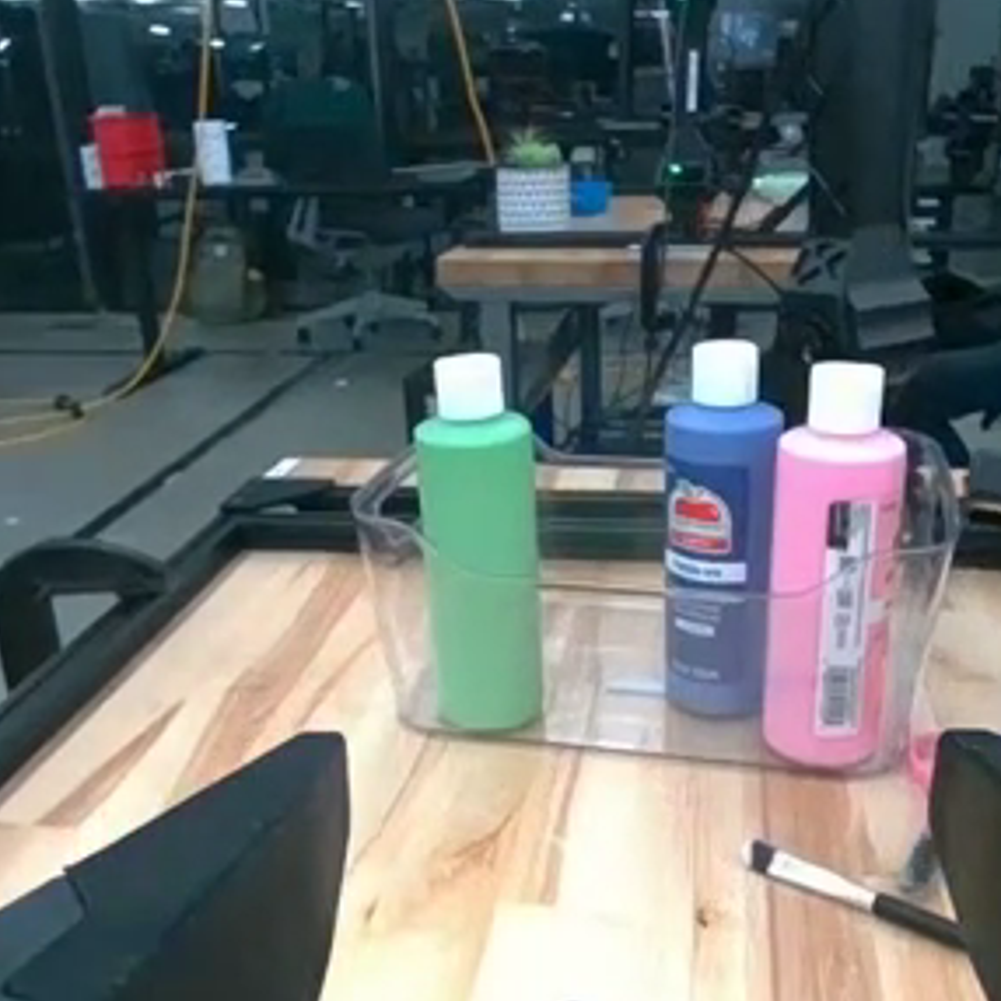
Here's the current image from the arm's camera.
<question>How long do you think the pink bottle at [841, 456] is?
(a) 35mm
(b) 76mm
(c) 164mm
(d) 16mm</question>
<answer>(c) 164mm</answer>
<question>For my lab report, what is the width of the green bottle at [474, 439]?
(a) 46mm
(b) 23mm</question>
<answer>(a) 46mm</answer>
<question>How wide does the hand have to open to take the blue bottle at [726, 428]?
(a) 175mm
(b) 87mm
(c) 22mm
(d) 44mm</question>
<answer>(d) 44mm</answer>
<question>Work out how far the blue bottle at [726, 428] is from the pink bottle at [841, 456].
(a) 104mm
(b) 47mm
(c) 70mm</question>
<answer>(b) 47mm</answer>
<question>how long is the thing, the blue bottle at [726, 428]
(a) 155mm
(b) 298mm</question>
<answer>(a) 155mm</answer>
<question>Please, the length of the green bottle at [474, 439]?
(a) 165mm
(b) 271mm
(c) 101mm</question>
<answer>(a) 165mm</answer>
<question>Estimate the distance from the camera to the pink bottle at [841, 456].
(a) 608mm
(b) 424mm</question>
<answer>(b) 424mm</answer>
